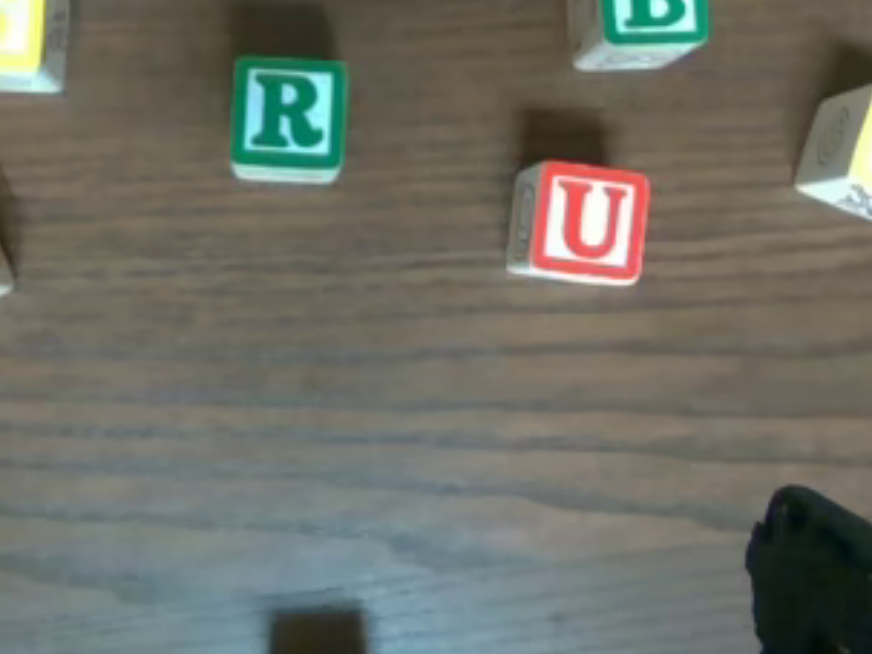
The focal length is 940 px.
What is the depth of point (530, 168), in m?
0.264
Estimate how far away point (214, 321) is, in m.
0.274
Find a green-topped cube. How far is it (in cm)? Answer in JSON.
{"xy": [286, 90], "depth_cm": 25.0}
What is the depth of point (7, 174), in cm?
27.5
